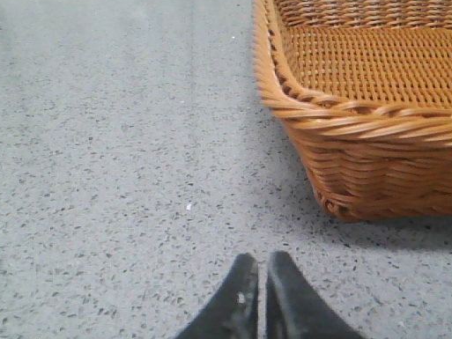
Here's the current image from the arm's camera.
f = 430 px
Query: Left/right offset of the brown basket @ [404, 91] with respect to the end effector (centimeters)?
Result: Right by 11 centimeters
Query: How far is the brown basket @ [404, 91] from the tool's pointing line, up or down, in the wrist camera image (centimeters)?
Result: Up by 2 centimeters
